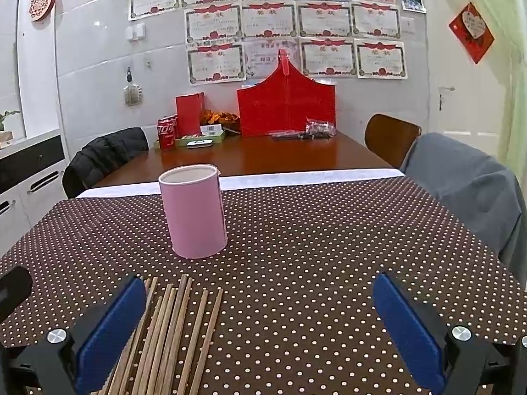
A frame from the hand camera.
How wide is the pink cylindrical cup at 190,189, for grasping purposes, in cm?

7.5cm

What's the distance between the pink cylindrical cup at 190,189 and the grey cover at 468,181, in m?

0.545m

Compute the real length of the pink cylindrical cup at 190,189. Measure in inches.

5.3in

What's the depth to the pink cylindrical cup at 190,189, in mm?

337mm

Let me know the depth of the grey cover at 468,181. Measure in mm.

481mm

